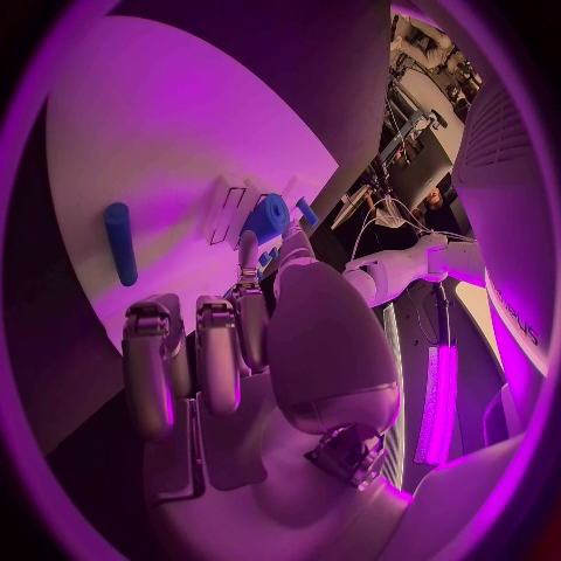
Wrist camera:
- the spot at (403, 261) depth (from camera): 34.2 centimetres
- d(the spot at (415, 286), the blue gear at (270, 216)): 348.8 centimetres
- closer to camera (the spot at (285, 156) vs the spot at (344, 147)): the spot at (285, 156)
- true distance the spot at (304, 195) to the spot at (403, 261): 31.8 centimetres
- the spot at (304, 195) depth (from camera): 25.5 centimetres
- camera range to the blue gear at (270, 216): 13.6 centimetres
